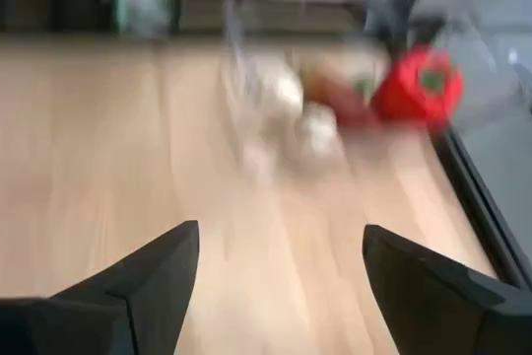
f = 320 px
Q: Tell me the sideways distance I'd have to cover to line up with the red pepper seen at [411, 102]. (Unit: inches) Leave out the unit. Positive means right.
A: 5.3
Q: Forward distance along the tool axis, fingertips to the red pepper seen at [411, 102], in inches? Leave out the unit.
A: 8.2
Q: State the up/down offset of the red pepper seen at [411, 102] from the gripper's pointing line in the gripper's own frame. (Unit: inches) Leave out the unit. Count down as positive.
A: -0.7
